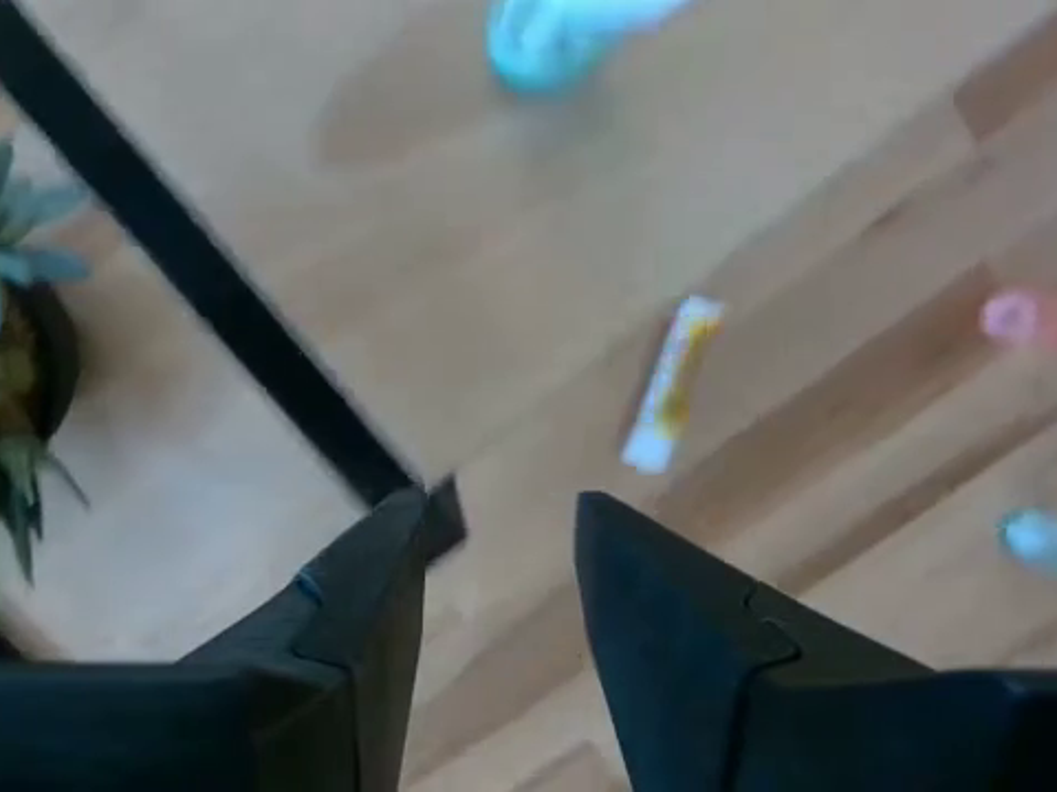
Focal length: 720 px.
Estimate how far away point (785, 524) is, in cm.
32.7
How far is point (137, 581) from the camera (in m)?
0.320
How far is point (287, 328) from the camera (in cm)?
12.1
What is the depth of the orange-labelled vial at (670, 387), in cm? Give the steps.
Physical span ~ 8.0 cm
Endpoints: (640, 472), (703, 298)
Span in pixels = sqrt((703 - 640)**2 + (472 - 298)**2) = 185 px
Distance = focal length * physical span / span in pixels = 720 * 8.0 / 185 = 31.1 cm
